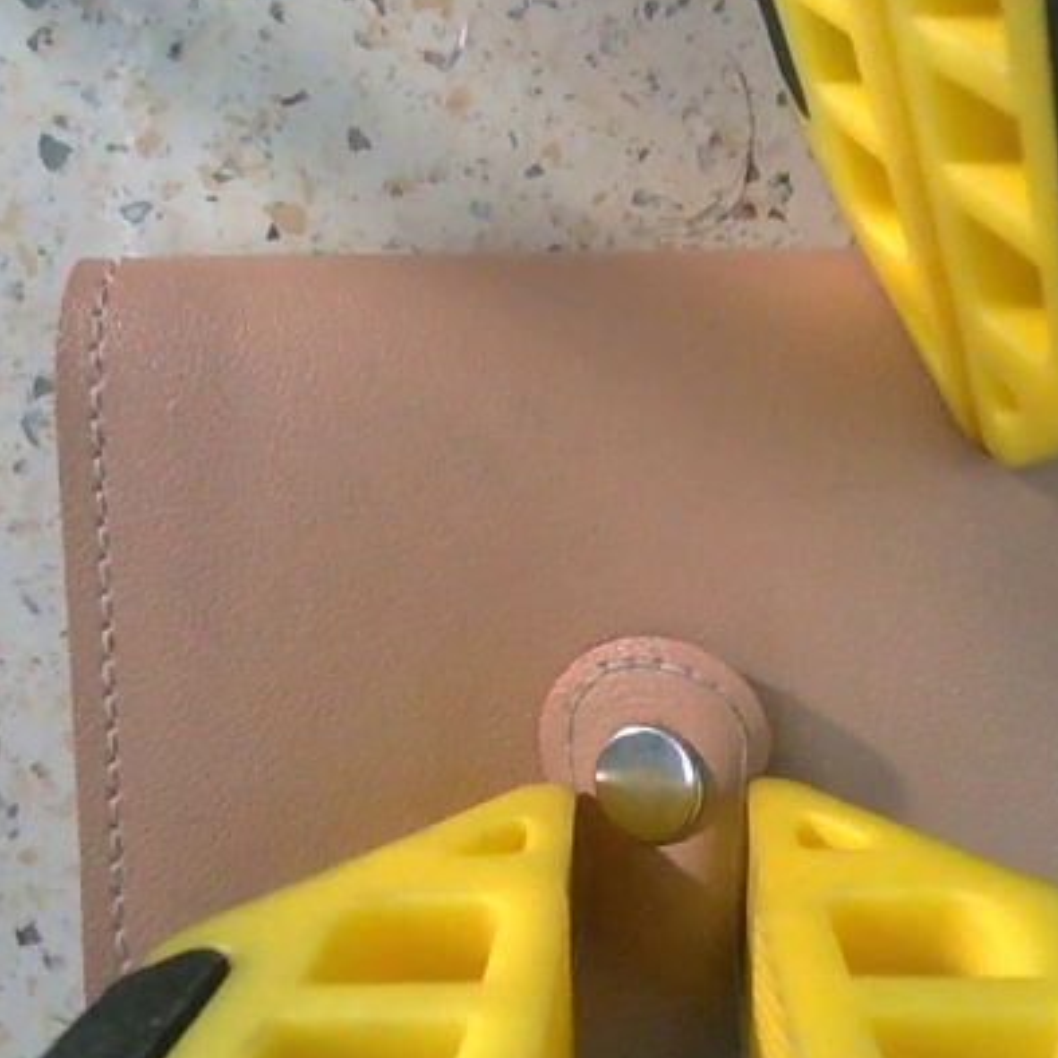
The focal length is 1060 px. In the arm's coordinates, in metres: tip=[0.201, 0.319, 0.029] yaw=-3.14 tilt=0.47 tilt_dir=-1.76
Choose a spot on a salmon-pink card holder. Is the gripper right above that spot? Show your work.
Salmon-pink card holder: pixel (425, 492)
Spot straight below the gripper: (658, 839)
Gap right in the picture ≈ -0.020 m
Gap up in the picture ≈ 0.031 m
Picture right, in the arm's axes = (cos(yaw), sin(yaw)) = (cos(-3.14), sin(-3.14)) = (-1.000, -0.002)
Picture up, in the arm's axes = (-sin(yaw), cos(yaw)) = (0.002, -1.000)
Move = gap right × picture right + gap up × picture up = -0.020 × (-1.000, -0.002) + 0.031 × (0.002, -1.000) = (0.020, -0.031) m
New position = tip + move = (0.201, 0.319) + (0.020, -0.031) = (0.221, 0.288) m
Distance to move = √(0.020² + (-0.031)²) = 0.037 m
Lined up (within 0.02 m)? 0.037 ≥ 0.02, so no
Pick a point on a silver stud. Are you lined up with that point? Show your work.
Silver stud: pixel (648, 780)
Spot straight below the gripper: (658, 839)
Gap right in the picture ≈ -0.001 m
Gap up in the picture ≈ 0.007 m
Picture right, in the arm's axes = (cos(yaw), sin(yaw)) = (cos(-3.14), sin(-3.14)) = (-1.000, -0.002)
Picture up, in the arm's axes = (-sin(yaw), cos(yaw)) = (0.002, -1.000)
Move = gap right × picture right + gap up × picture up = -0.001 × (-1.000, -0.002) + 0.007 × (0.002, -1.000) = (0.001, -0.007) m
New position = tip + move = (0.201, 0.319) + (0.001, -0.007) = (0.202, 0.312) m
Distance to move = √(0.001² + (-0.007)²) = 0.007 m
Lined up (within 0.02 m)? 0.007 < 0.02, so yes
